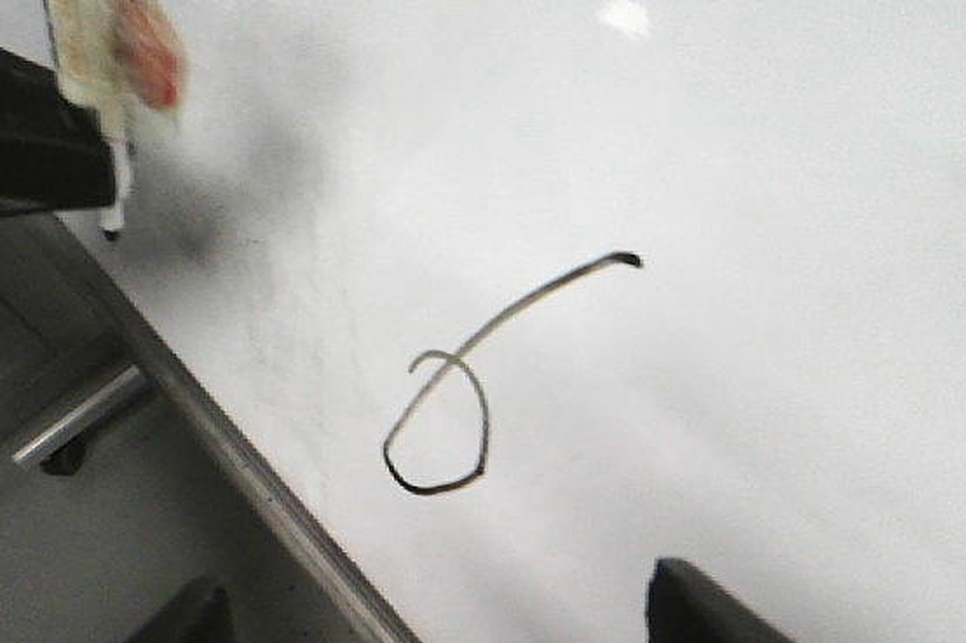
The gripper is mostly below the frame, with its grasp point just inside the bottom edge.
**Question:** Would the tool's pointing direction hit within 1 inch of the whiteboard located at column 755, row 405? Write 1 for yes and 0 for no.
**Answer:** 0

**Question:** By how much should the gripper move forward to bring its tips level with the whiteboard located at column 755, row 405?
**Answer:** 90 millimetres

